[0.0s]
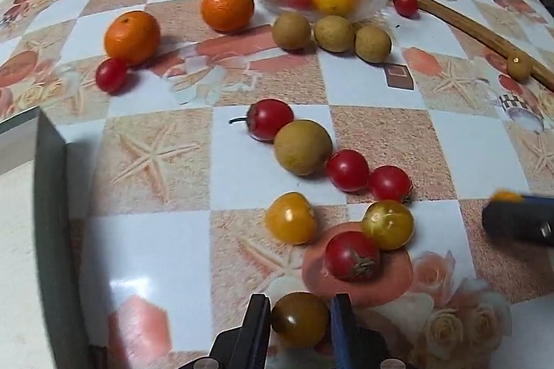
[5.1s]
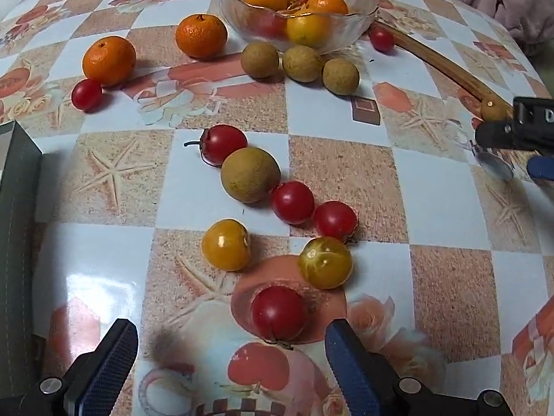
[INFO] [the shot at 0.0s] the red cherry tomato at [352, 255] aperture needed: 0.024m
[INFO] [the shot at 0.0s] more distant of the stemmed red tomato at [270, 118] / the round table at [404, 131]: the round table
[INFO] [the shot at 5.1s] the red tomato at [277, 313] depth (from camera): 0.115m
